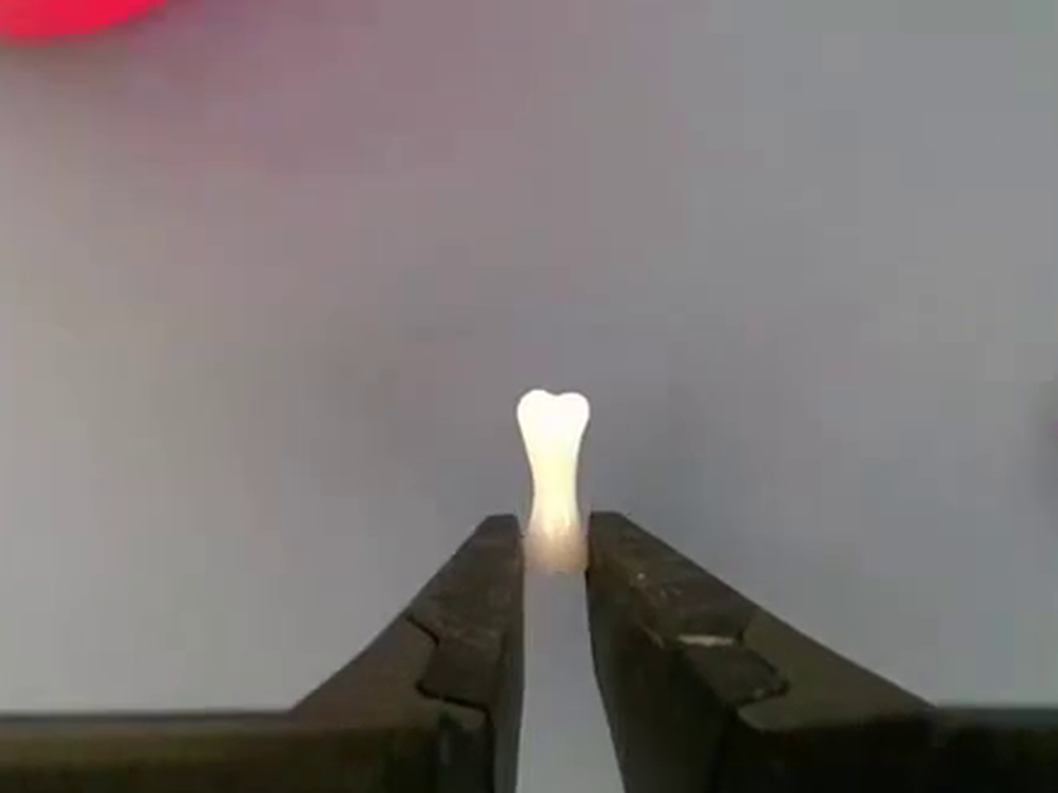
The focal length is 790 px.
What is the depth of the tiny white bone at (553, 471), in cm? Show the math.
Physical size ≈ 2.6 cm
Opposite edges: (553, 394), (553, 572)
Size in the image = 572 − 394 = 178 px
Distance from the camera = focal length × physical size ÷ size in the image = 790 × 2.6 ÷ 178 = 11.5 cm
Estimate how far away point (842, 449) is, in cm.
11.7
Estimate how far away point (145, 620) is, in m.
0.134
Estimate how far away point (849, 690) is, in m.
0.062
